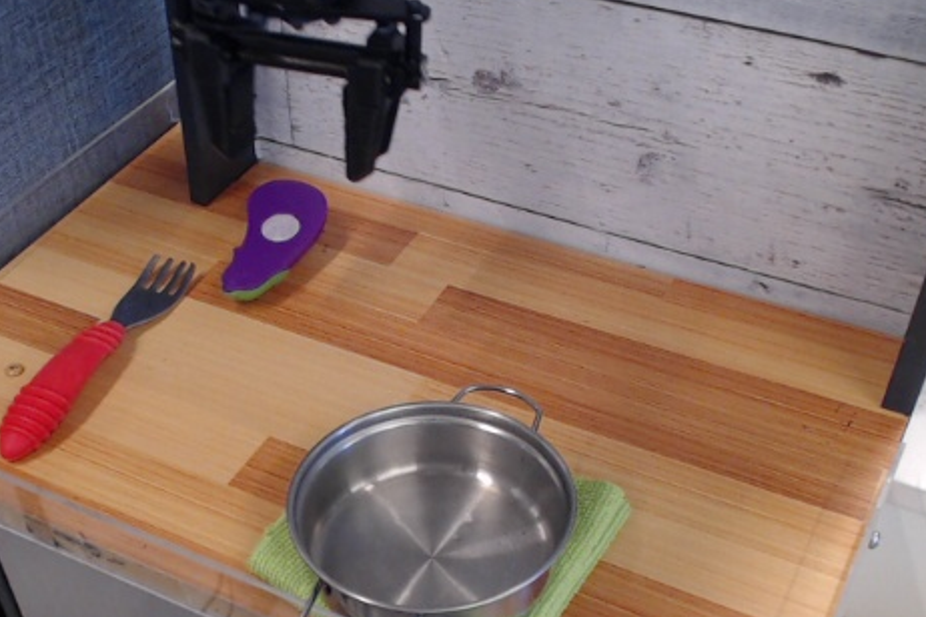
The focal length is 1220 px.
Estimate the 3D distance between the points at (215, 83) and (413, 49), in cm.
7.9
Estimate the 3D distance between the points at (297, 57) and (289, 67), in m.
0.006
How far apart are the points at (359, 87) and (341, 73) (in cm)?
1.4
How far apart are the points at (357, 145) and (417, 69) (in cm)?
3.7
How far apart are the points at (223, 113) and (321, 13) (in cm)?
6.1
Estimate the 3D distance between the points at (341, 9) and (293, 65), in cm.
3.2
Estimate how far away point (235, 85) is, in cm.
47.7
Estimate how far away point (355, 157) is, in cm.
46.7
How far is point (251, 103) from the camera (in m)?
0.495
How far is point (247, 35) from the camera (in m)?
0.461
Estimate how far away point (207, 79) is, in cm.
46.4
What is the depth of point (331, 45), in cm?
45.6
